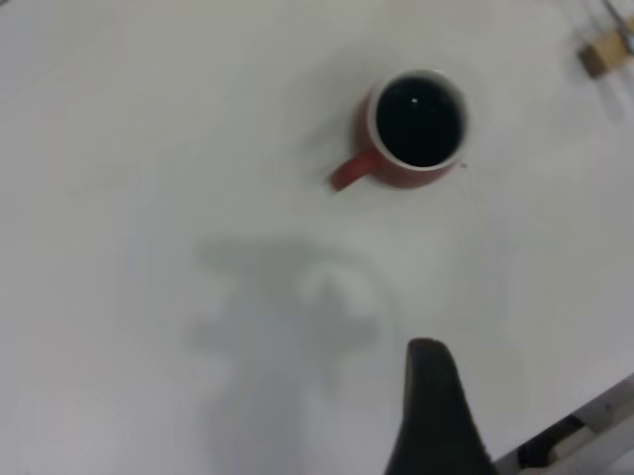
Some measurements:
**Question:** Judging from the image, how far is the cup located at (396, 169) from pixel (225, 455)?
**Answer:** About 297mm.

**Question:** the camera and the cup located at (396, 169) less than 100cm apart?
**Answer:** Yes.

